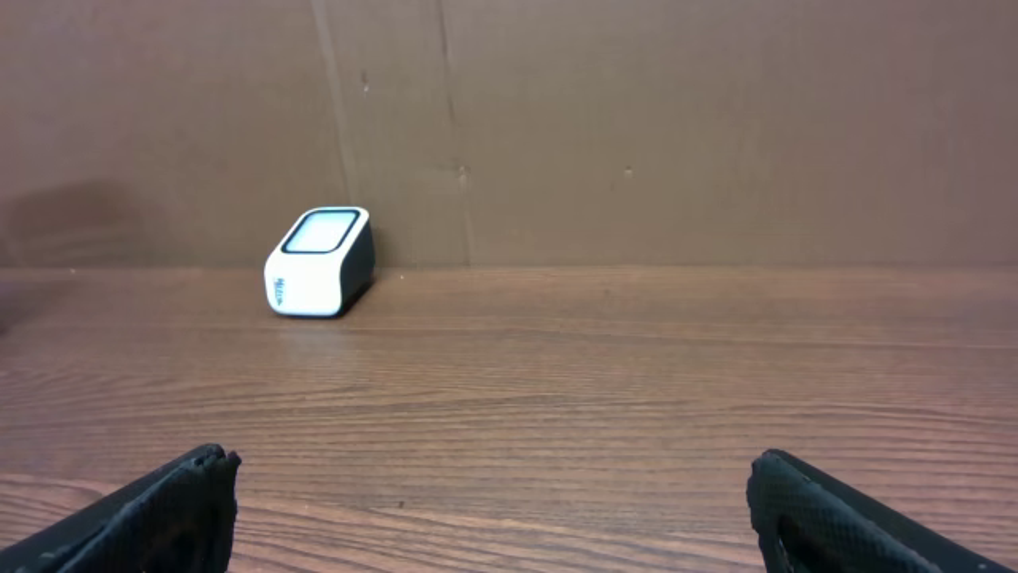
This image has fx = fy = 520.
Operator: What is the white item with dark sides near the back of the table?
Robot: It looks like a small boxy electronic device with a light square panel on top, though its exact purpose isn't clear.
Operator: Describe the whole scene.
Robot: A brown wood-grain surface stretches back to a plain brown panel, with one small white and dark boxy object sitting near the panel on the left. Two black gripper fingers show at the lower left and lower right corners, with nothing held between them.
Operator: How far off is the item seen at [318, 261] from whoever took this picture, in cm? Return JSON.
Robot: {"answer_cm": 53.8}
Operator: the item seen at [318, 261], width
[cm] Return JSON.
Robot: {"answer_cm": 11.7}
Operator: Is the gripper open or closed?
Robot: It is open.
